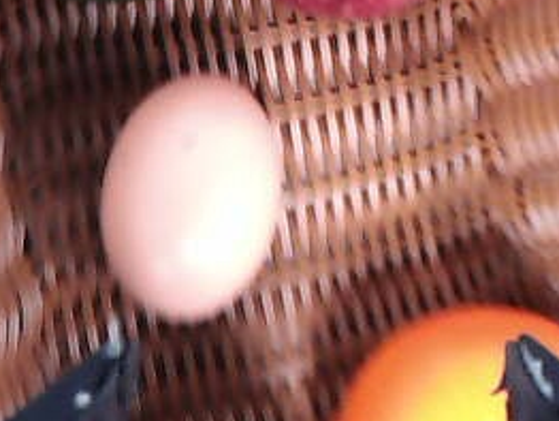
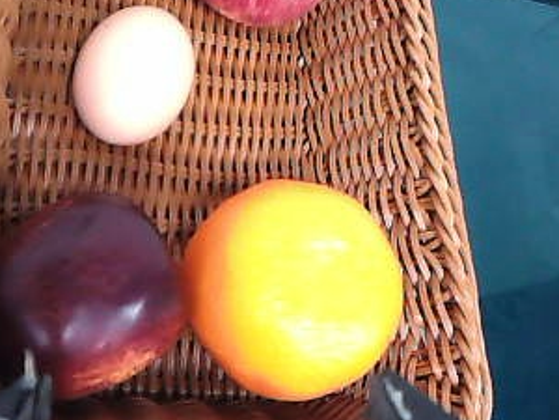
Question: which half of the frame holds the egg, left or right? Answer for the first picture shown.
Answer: left

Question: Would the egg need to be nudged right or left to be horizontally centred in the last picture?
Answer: right

